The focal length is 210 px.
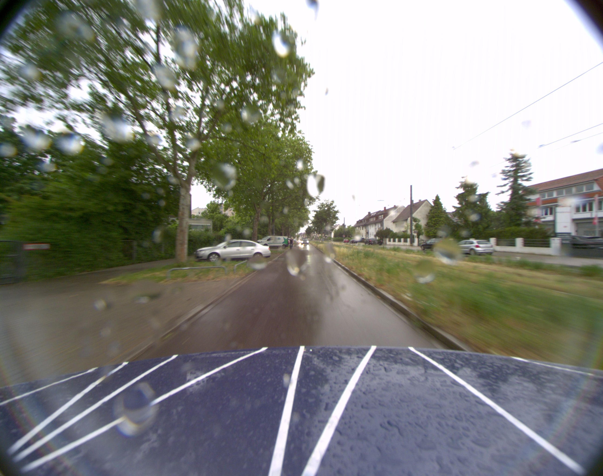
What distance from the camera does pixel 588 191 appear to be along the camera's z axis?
3405 centimetres

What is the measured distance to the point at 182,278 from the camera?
7.92m

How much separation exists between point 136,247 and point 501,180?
34706 millimetres

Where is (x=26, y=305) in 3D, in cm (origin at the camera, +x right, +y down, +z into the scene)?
(-662, 156, 507)

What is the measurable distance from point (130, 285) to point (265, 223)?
44227 mm

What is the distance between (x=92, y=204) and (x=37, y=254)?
2.77m

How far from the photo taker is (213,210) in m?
38.9

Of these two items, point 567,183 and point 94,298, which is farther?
point 567,183

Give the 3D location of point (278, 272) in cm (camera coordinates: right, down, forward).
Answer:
(-119, 160, 1043)

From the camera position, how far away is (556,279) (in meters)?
8.49

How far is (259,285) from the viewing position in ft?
25.2

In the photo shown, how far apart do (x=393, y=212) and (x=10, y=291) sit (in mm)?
70431

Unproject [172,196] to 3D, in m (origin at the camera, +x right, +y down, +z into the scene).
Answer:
(-8.82, -3.01, 14.41)

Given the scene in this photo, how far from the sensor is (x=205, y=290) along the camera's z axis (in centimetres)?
679

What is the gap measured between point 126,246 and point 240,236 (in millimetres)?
17859

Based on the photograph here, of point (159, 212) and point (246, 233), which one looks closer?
point (159, 212)

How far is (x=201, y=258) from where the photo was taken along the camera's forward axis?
1221 cm

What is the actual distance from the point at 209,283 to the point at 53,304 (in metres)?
3.64

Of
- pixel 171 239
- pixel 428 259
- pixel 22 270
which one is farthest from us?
pixel 428 259

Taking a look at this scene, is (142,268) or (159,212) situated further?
(159,212)

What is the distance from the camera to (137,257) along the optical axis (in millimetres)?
11444

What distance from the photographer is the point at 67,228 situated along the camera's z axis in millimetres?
8446

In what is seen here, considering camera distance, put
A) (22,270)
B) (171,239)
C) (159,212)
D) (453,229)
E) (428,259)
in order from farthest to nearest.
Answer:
(453,229) > (428,259) > (171,239) > (159,212) > (22,270)
